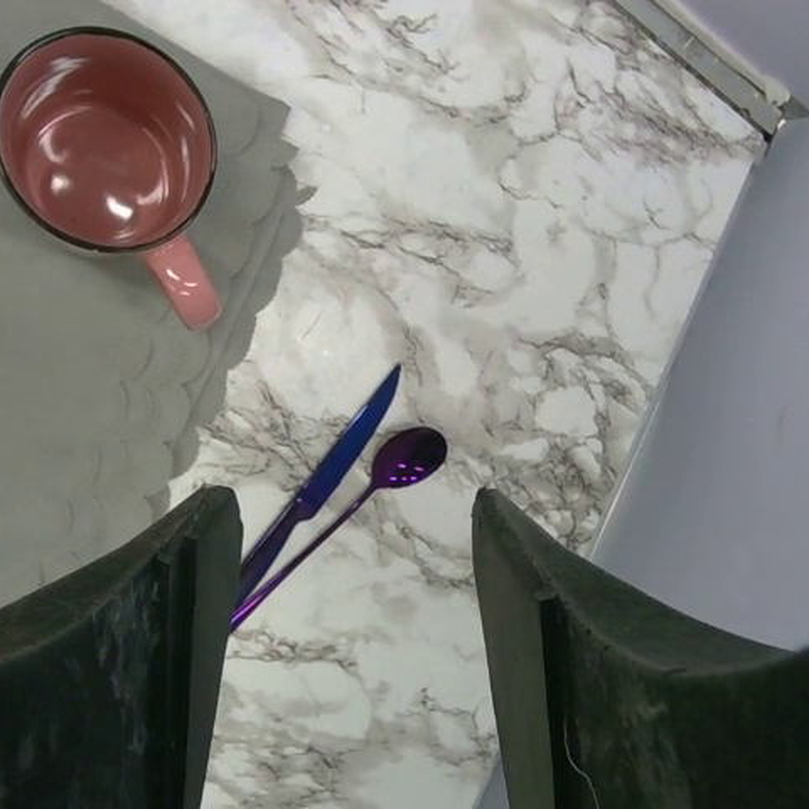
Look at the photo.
- Hey, can you tell whether the knife located at 342,454 is left or right of the gripper in this picture?
- Left
- Does the purple spoon located at 408,462 fall outside a 500 mm radius around the gripper's fingertips?
- No
- Is 140 mm forward too short, in the sense that the gripper's fingertips would stop short of the knife located at 342,454?
- Yes
